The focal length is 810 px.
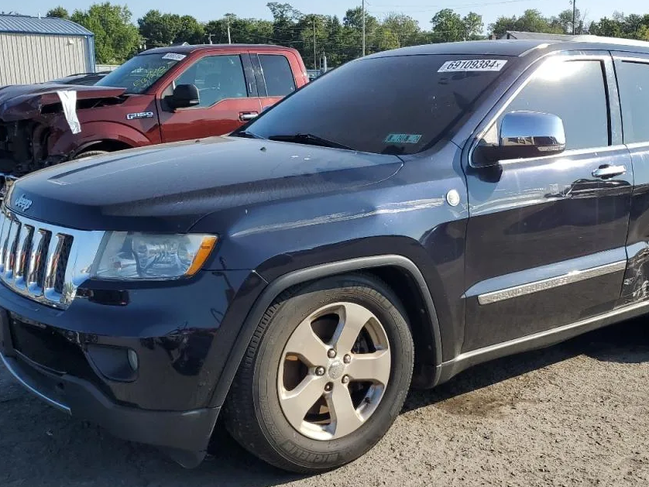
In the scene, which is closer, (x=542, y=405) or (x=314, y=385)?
(x=314, y=385)

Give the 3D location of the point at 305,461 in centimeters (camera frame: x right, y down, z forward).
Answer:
(-7, 85, 316)

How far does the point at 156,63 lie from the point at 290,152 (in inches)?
246

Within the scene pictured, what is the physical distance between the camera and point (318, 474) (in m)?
3.26

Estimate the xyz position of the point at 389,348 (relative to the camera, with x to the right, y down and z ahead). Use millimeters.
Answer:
(267, 431, 3319)

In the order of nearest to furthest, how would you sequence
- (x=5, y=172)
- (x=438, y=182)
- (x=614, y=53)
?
(x=438, y=182) → (x=614, y=53) → (x=5, y=172)

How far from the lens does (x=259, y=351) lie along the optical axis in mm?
2961

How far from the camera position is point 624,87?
169 inches

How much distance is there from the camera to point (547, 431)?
11.9 feet

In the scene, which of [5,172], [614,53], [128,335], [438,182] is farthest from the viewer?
[5,172]

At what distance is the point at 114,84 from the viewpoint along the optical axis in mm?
9487

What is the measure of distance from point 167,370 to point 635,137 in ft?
9.16

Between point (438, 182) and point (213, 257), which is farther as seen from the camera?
point (438, 182)

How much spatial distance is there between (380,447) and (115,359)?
1.26 metres

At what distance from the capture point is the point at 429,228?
3.33m

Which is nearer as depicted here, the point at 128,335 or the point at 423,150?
the point at 128,335

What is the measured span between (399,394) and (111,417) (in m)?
1.17

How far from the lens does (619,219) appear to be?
408 centimetres

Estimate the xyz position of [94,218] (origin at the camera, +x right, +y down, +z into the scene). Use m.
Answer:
(-0.82, -0.09, 2.98)

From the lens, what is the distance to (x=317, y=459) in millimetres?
3180

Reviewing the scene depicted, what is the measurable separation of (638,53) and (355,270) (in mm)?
2370

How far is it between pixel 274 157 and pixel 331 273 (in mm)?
742

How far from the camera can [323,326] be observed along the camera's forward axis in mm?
3218
